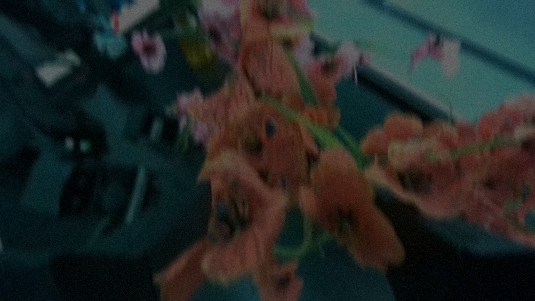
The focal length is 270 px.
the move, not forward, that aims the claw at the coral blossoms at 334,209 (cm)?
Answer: 1.5 right / 0.1 down
